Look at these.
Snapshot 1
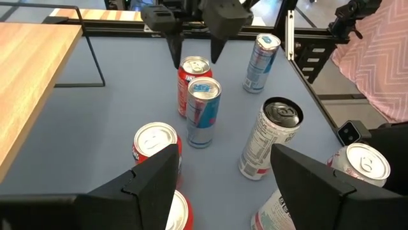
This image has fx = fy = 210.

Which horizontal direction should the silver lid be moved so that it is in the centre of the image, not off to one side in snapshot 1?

left

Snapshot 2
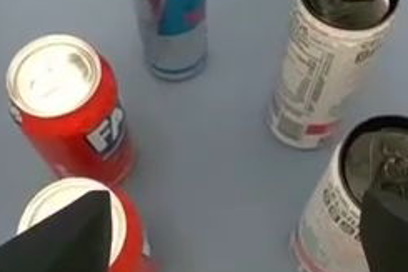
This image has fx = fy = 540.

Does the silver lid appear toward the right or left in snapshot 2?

left

